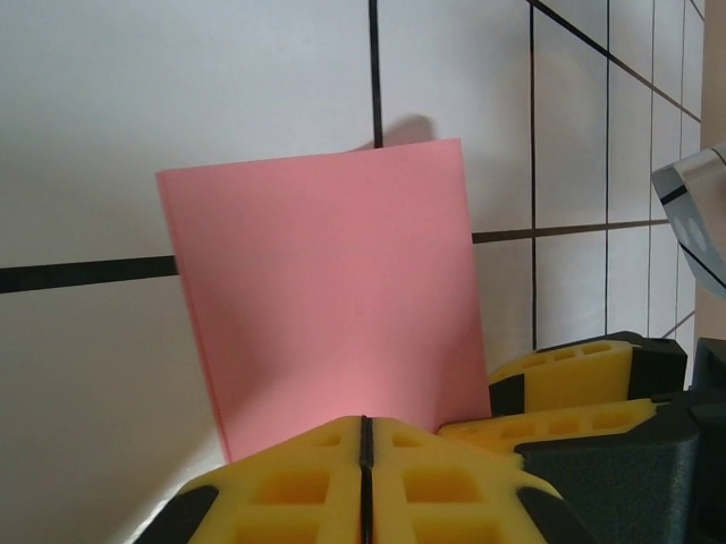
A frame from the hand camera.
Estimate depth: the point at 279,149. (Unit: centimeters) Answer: 10.6 cm
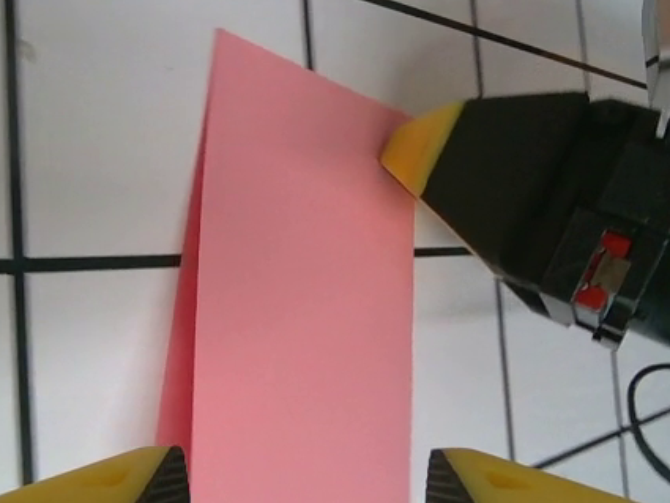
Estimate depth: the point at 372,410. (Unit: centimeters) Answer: 22.6 cm
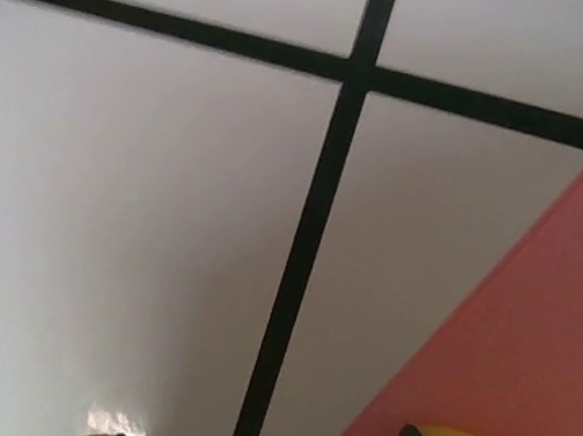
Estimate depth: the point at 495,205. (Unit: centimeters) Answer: 9.0 cm
